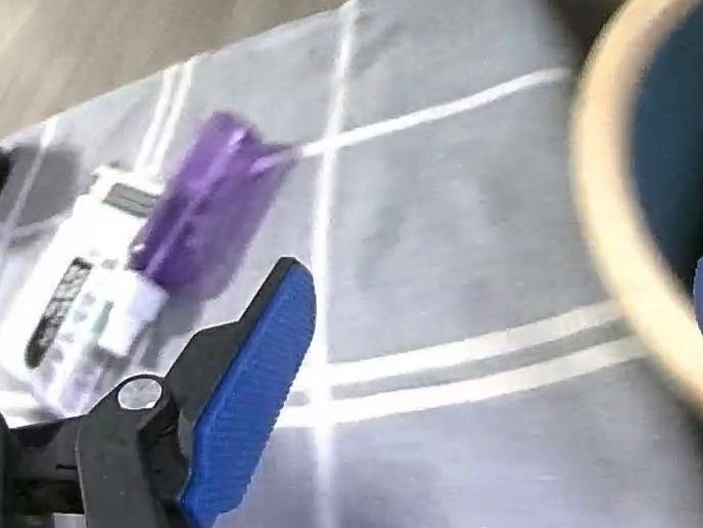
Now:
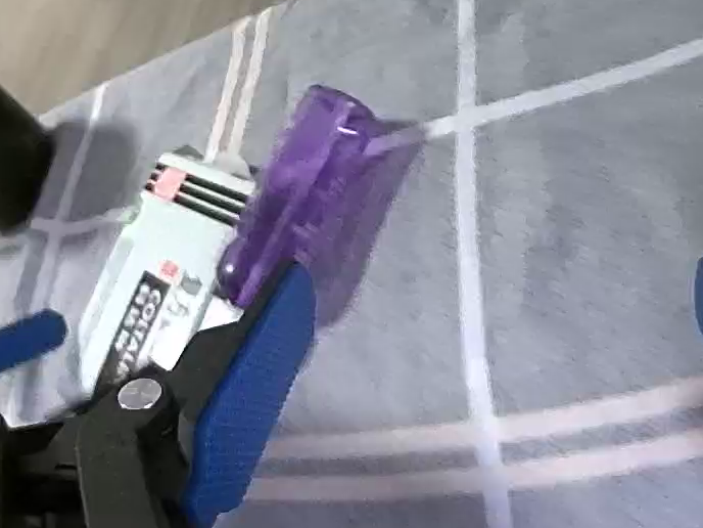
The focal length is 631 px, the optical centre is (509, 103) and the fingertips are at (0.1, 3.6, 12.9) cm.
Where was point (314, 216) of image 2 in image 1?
[208, 214]
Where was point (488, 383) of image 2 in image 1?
[325, 340]
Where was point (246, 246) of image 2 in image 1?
[153, 232]
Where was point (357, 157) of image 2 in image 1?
[246, 170]
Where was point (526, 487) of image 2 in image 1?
[346, 421]
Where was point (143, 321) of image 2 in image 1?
[70, 293]
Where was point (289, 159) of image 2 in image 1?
[191, 169]
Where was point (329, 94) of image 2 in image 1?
[227, 119]
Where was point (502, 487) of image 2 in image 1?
[328, 421]
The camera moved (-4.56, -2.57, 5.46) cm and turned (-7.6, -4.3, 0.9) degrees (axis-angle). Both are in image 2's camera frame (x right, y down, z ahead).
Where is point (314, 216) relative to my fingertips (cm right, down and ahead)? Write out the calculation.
Same point in image 1: (208, 214)
Lens distortion: too large to triangulate
Depth by eye ≈ 21.8 cm
Right of the camera ≈ -7.1 cm
Down from the camera ≈ 4.1 cm
From the fingertips = (right, down, depth) − fingertips = (-7.1, 4.1, 21.8) − (0.1, 3.6, 12.9) = (-7.2, 0.5, 8.9) cm
Between the fingers? no
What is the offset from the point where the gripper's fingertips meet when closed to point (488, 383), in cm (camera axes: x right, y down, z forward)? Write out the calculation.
Same point in image 1: (325, 340)
Lens distortion: large, but it mostly cancels out here
With the camera's turn undone = (325, 340) rotated by (7.6, 4.3, -0.9) degrees = (384, 247)
Parallax in y = 247 − 383 = -136 px
Pixels from centre = 247 − 103 = 144 px
Depth = (focal length × move down − pixels from centre × move ahead) / parallax = (631 × (-2.57) − 144 × 5.46) / (-136) = (-1621.67 − 786.24) / (-136) = -2407.91 / (-136) = 17.7 cm
Right of the camera ≈ -0.6 cm
Down from the camera ≈ 8.4 cm
From the fingertips = (right, down, depth) − fingertips = (-0.6, 8.4, 17.7) − (0.1, 3.6, 12.9) = (-0.7, 4.8, 4.8) cm
Between the fingers? no
